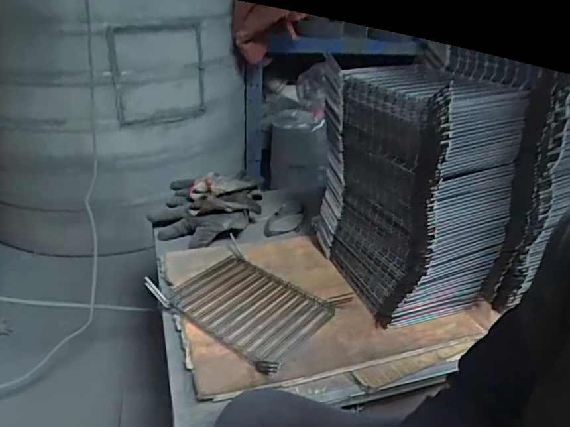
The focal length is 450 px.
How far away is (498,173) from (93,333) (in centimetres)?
115.3

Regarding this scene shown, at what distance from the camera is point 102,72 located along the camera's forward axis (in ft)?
4.308

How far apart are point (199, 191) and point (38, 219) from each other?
3.074 ft

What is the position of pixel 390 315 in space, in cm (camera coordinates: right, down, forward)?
(17.7, 17.1, 74.9)

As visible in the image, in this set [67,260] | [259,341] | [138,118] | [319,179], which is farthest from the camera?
[319,179]

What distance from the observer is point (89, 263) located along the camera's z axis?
1.656 meters

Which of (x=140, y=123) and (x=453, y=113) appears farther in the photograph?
(x=140, y=123)

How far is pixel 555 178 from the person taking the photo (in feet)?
2.412

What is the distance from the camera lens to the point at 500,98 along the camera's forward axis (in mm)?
673

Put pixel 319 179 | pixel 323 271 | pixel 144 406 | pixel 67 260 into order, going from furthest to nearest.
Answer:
pixel 319 179
pixel 67 260
pixel 144 406
pixel 323 271

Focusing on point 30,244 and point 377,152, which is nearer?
point 377,152

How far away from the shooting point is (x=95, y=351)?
127.7cm

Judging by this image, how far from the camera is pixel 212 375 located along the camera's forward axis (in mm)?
652

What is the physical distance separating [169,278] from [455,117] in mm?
577

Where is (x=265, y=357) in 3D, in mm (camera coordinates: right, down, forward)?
(-30, 223, 693)

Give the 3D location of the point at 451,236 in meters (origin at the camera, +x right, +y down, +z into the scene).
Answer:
(0.267, 0.037, 0.719)

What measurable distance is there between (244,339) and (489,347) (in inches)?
15.73

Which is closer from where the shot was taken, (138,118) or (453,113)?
(453,113)

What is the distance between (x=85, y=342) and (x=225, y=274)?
666mm

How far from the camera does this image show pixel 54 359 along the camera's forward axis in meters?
1.193

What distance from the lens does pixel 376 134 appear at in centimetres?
75.6

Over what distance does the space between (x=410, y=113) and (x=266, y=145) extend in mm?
1493

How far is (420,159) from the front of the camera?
679 millimetres
